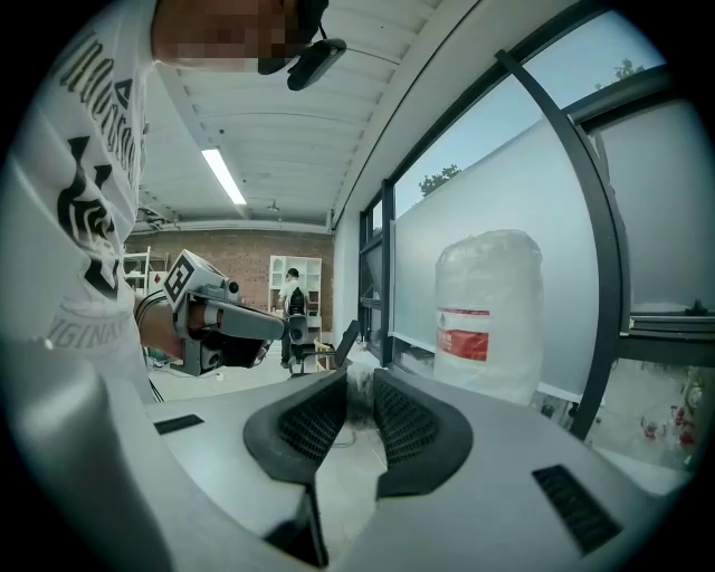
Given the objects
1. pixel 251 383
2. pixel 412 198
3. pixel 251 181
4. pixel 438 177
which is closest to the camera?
pixel 438 177

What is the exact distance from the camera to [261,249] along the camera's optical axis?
10.578ft

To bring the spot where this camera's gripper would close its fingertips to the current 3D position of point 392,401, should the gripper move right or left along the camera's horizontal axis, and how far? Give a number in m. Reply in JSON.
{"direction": "right", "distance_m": 0.023}

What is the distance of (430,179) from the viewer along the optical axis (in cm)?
126.5

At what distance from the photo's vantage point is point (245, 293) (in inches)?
121.02

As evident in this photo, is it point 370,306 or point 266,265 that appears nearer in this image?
point 370,306

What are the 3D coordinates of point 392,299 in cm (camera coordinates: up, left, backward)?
(-15.7, -35.5, -184.9)

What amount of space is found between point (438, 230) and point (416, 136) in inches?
37.49

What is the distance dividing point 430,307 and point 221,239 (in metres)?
4.13

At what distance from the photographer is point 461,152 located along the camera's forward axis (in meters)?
0.90

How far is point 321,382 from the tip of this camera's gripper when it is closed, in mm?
25

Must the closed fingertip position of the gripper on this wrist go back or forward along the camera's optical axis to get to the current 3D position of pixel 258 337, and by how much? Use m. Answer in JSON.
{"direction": "forward", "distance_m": 0.079}

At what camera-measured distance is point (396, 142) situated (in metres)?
1.32

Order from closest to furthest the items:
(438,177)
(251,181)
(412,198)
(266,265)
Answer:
(438,177)
(412,198)
(251,181)
(266,265)

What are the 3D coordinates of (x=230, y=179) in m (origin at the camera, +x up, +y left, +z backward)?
(1.301, 1.584, -1.551)

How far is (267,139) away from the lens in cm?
140.3

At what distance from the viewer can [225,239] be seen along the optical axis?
3.01 metres

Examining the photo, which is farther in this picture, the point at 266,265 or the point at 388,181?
the point at 266,265

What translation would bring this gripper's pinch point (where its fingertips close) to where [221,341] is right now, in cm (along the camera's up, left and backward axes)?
(-3.1, 20.3, -10.0)

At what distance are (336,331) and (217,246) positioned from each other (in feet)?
10.35

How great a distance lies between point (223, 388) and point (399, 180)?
326.9cm

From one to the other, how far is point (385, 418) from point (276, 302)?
3.50 m

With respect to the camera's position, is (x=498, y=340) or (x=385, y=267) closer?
(x=498, y=340)

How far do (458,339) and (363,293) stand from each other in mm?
2356

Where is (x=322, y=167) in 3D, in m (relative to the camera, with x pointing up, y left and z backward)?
(1.627, 0.525, -2.001)

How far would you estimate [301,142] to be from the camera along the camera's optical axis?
1.54 metres

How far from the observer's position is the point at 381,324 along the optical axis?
1.86 m
